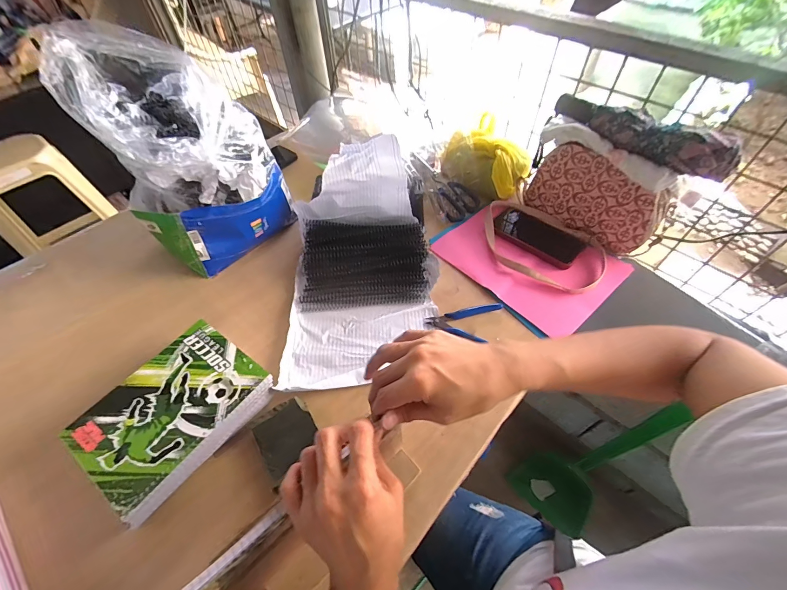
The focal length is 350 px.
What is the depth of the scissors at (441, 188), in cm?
72.6
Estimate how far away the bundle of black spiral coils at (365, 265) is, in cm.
61.7
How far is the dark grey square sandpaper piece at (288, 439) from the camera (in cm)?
45.0
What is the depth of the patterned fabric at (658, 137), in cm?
53.4
